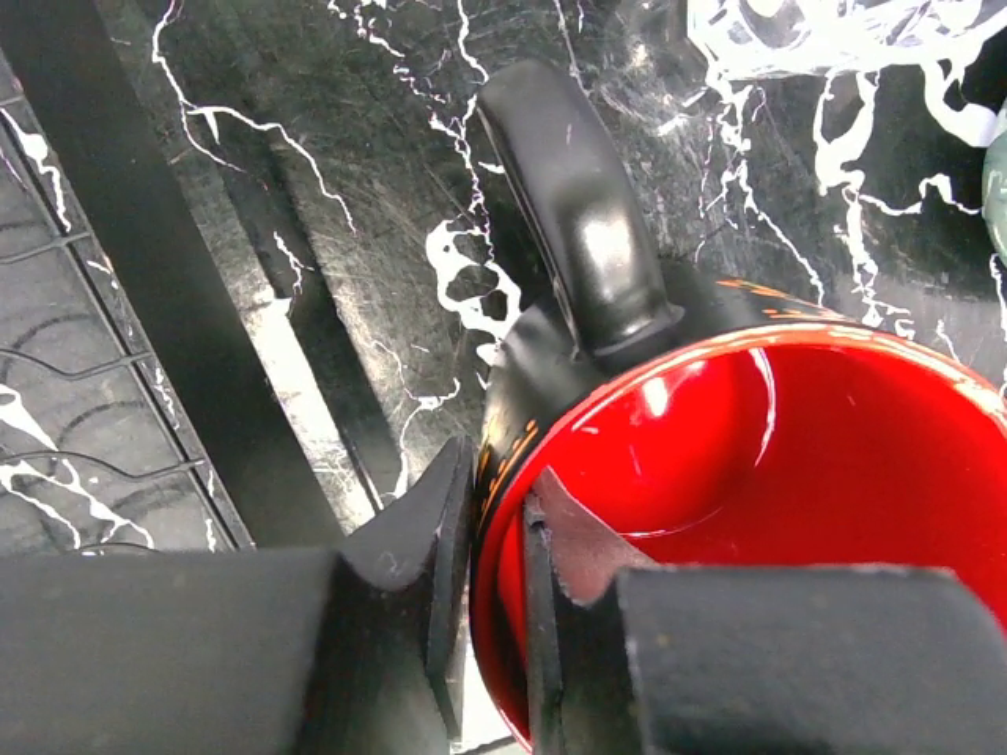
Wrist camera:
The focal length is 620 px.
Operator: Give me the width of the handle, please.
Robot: 1.7 cm
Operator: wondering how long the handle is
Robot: 5.1 cm
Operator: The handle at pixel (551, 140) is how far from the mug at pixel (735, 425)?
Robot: 11.3 cm
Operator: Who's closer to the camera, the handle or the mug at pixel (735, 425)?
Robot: The handle
